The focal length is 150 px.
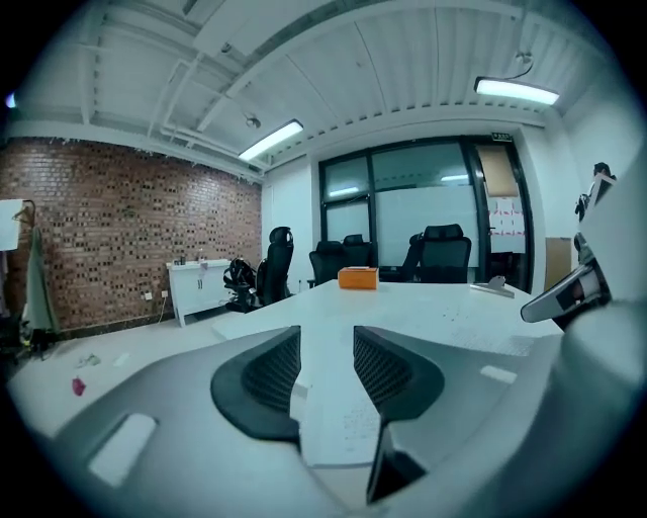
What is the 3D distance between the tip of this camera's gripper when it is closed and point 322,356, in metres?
0.127

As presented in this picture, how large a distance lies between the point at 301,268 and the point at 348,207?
1.304m

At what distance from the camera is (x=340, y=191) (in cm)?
255.6

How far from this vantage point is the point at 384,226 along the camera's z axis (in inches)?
88.42

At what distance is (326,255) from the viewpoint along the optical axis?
6.009 ft

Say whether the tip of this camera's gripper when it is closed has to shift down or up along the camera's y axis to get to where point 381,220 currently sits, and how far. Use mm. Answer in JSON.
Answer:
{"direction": "up", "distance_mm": 584}

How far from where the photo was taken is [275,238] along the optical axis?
4.089 ft

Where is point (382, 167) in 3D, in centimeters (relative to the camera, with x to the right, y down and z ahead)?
(92.6, -141.1, 219.8)

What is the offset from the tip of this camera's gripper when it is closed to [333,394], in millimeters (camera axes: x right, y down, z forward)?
(0, 94, 17)

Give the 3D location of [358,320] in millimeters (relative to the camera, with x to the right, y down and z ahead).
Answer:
(71, 144, 310)

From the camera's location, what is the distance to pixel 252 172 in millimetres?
2712

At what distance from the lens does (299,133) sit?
2106 mm

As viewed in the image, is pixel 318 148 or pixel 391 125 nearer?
pixel 391 125

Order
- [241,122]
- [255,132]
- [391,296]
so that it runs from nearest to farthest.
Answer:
[391,296] < [241,122] < [255,132]

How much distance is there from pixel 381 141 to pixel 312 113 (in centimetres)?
113.1

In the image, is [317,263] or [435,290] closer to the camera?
[435,290]

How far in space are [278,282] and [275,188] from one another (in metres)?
2.271

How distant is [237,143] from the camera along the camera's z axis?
6.624 ft

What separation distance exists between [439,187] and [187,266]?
3582 millimetres

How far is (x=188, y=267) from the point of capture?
1525 millimetres

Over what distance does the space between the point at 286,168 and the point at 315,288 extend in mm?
2854

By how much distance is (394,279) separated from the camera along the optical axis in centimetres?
162.1

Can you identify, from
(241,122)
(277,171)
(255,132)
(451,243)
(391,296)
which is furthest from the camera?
(277,171)

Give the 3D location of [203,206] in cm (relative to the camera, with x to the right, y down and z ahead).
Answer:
(-197.2, -76.3, 201.7)

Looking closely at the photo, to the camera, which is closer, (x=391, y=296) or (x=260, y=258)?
(x=391, y=296)

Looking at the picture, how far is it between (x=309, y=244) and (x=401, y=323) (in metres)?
2.264

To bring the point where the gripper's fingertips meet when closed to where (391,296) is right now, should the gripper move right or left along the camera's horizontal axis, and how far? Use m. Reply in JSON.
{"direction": "right", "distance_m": 0.199}
